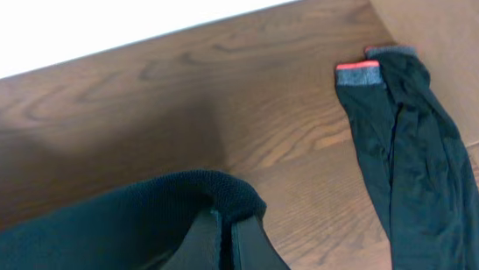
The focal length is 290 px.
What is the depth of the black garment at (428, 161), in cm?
52.5
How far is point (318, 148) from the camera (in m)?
0.538
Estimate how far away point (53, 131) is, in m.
0.553
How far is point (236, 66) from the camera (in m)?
0.607
